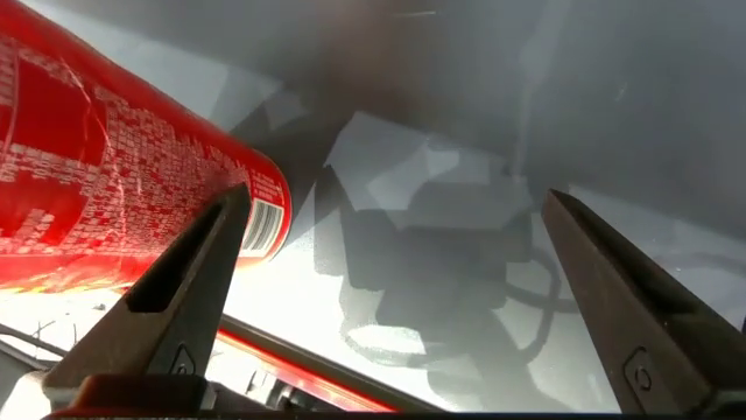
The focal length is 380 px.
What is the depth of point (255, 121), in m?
0.21
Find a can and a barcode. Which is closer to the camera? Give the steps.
Can: pixel (118, 163), depth ≈ 8.6 cm
Barcode: pixel (265, 219), depth ≈ 16.5 cm
Compare the depths: 8.6 < 16.5
Closer: can
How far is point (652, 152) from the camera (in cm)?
18.7
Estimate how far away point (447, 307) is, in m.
0.18
